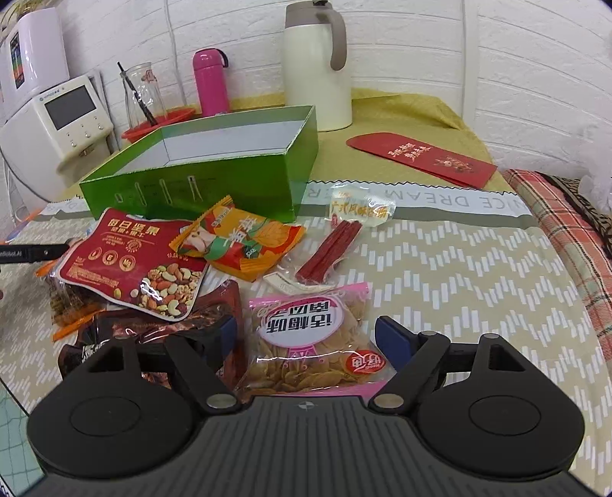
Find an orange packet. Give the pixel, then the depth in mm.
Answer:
[237, 241], 226 mm

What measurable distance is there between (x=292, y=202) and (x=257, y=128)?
0.225 meters

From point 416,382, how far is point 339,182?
284mm

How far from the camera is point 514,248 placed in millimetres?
211

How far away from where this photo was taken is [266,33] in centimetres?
48.9

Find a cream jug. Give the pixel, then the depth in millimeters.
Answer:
(315, 73), 434 millimeters

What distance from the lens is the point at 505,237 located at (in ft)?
0.732

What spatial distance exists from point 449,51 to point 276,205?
531mm

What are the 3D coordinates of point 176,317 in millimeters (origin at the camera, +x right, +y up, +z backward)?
(-92, -48, -182)

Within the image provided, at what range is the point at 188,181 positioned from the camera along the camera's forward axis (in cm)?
25.0

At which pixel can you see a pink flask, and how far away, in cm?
(210, 82), 50.3 cm

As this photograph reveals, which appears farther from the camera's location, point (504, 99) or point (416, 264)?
point (504, 99)

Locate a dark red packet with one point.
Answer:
(206, 317)

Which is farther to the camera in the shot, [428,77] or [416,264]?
[428,77]

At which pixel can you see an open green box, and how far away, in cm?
[214,184], 24.8 cm

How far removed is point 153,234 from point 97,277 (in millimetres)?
65

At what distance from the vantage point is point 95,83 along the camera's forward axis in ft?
1.869

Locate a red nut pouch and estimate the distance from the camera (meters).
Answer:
(134, 264), 0.198 meters

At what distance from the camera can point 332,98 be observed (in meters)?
0.465

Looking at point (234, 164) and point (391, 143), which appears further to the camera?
point (391, 143)

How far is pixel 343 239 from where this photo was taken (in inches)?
9.05

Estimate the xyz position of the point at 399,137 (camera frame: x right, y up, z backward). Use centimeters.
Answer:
(15.3, 18.5, -43.2)

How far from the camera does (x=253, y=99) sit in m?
0.590
